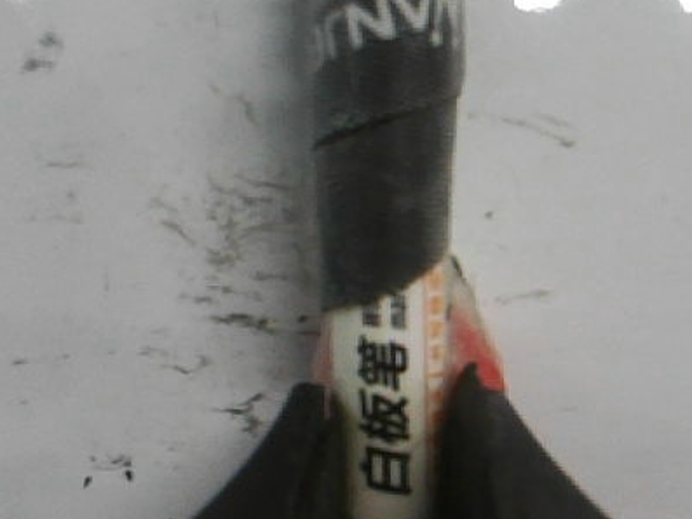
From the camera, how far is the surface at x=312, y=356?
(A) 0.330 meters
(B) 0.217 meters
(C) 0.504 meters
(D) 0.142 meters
D
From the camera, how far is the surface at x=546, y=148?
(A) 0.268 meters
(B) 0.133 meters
B
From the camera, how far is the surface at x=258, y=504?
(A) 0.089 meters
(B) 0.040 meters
A
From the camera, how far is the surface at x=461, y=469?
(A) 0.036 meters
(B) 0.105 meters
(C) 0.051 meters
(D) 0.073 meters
B
